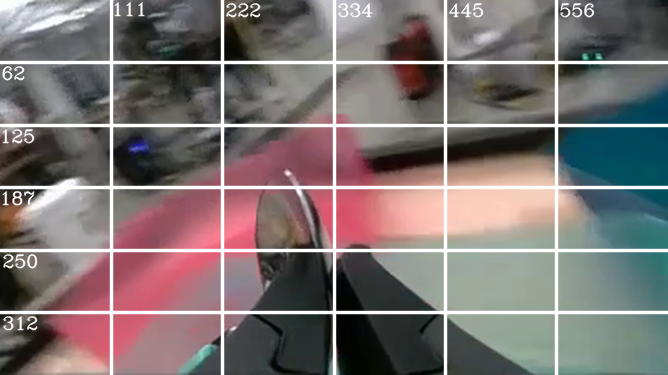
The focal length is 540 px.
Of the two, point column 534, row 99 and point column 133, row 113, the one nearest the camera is point column 534, row 99.
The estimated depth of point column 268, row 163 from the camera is 1.7 ft.
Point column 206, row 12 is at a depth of 15.5 ft.
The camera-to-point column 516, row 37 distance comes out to 10.0 ft.
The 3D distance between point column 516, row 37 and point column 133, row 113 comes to 10.5 ft.
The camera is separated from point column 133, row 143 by 15.4 ft.
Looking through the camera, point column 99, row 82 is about 15.0 ft away.
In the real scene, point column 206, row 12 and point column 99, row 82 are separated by 3.7 ft, point to point.
